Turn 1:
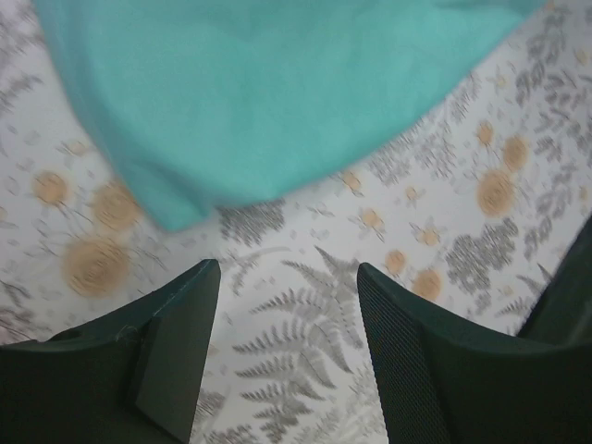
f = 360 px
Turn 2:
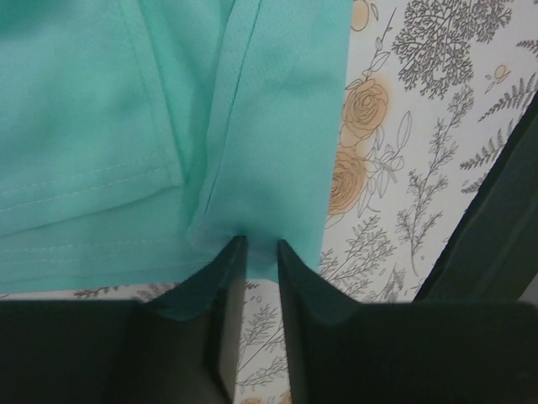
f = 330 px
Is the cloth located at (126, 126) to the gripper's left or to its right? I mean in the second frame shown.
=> left
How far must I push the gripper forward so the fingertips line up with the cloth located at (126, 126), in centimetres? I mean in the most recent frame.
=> about 2.6 cm
